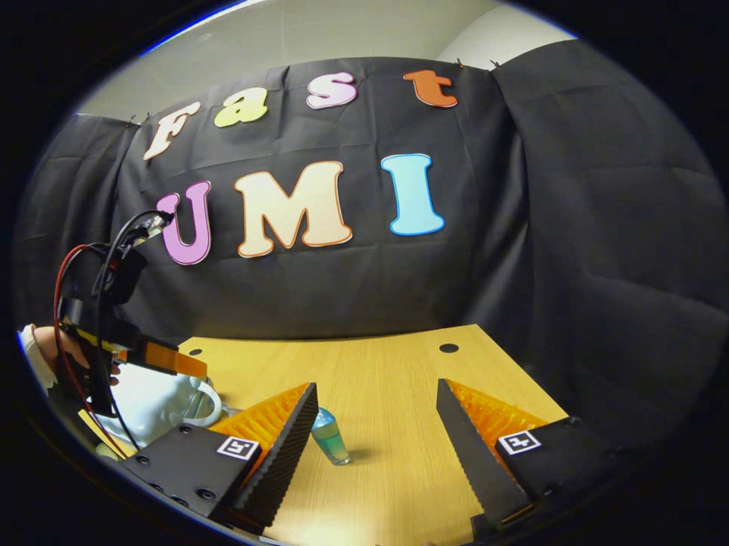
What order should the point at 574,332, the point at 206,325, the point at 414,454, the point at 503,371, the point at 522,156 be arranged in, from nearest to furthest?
the point at 414,454 → the point at 503,371 → the point at 574,332 → the point at 522,156 → the point at 206,325

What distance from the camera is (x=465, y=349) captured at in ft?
2.069

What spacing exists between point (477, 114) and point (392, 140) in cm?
39.5

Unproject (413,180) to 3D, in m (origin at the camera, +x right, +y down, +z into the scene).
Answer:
(0.157, -0.347, 0.738)

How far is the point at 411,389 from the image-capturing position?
1.609 feet

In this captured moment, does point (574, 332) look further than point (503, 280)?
No

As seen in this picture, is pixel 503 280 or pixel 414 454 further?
pixel 503 280

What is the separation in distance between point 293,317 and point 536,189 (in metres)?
1.016

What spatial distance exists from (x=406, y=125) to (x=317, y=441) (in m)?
1.005

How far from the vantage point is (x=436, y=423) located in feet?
1.195

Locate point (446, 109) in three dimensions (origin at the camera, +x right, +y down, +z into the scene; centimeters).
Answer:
(30.1, -72.0, 70.1)

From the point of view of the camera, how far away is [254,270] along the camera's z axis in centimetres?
76.9

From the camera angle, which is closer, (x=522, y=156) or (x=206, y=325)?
(x=522, y=156)

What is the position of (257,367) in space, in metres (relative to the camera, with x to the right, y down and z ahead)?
(-0.323, 0.314, 0.627)

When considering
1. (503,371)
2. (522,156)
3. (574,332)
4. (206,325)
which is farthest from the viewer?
(206,325)

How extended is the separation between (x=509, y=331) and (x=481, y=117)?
0.975m

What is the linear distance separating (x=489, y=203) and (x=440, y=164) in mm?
231

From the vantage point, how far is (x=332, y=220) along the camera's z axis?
751 mm

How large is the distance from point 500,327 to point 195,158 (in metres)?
1.434

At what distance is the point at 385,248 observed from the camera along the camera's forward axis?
75.7cm

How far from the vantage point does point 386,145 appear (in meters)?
0.734

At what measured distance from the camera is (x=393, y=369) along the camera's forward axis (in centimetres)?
58.1

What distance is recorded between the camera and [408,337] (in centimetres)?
76.3
